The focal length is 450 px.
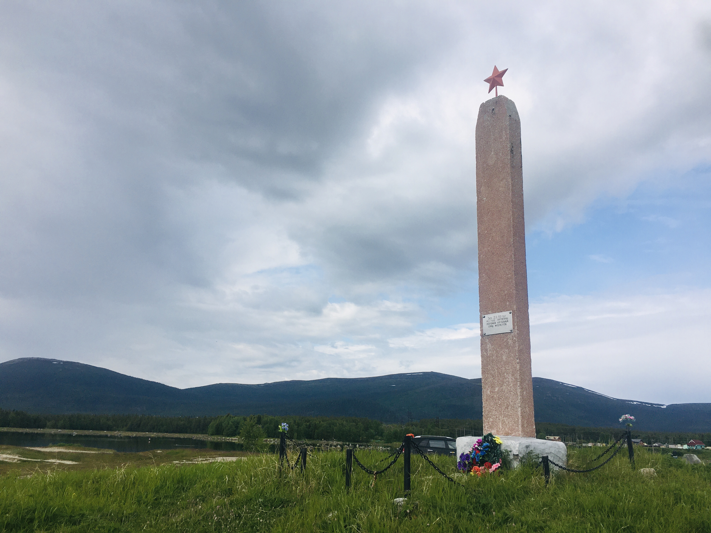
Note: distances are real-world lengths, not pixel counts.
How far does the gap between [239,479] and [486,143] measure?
383 inches

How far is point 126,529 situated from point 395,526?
3.96 metres

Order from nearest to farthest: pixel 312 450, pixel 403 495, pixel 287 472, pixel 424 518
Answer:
pixel 424 518 → pixel 403 495 → pixel 287 472 → pixel 312 450

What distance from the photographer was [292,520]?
20.1ft

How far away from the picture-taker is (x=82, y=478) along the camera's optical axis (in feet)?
29.7

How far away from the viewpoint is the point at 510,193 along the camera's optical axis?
35.6 feet

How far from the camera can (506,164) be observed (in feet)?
36.6

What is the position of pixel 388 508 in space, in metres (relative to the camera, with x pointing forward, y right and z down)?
(6.07, 0.45, 3.28)

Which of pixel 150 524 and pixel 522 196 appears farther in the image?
pixel 522 196

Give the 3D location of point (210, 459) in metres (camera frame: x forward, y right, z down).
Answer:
(31.59, -10.24, 13.57)

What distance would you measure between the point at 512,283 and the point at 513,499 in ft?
16.2

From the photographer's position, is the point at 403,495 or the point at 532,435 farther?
the point at 532,435

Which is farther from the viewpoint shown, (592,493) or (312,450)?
(312,450)

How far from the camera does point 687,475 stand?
27.6 ft

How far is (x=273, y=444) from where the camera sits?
15383 millimetres

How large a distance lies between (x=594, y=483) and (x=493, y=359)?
3.42 meters

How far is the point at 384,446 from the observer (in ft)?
230

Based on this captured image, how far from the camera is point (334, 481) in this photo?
776cm

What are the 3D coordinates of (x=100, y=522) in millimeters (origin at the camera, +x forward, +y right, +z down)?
(6652, -3785, 3793)

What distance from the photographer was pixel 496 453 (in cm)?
880

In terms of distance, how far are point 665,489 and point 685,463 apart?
196 inches

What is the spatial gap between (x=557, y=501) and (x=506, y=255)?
18.5ft

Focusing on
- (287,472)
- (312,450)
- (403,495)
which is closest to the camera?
(403,495)
